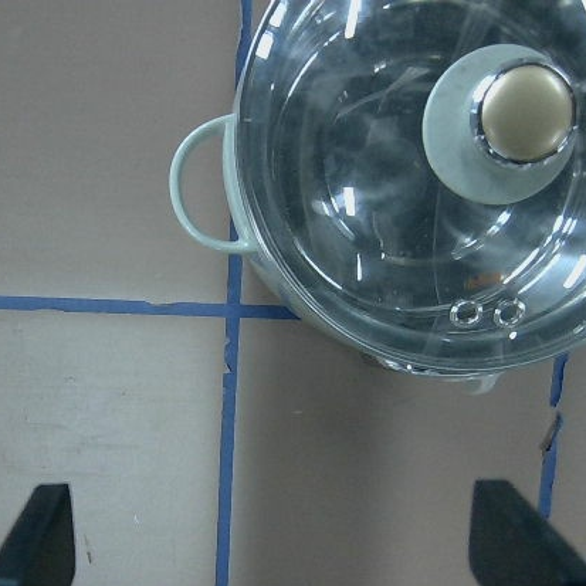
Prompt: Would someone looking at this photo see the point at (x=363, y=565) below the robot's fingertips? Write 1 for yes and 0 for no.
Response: 1

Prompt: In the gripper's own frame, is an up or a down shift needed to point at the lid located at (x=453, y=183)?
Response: up

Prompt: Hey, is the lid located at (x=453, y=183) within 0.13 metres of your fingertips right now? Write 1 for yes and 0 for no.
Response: 0

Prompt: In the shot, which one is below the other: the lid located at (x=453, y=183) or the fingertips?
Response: the fingertips

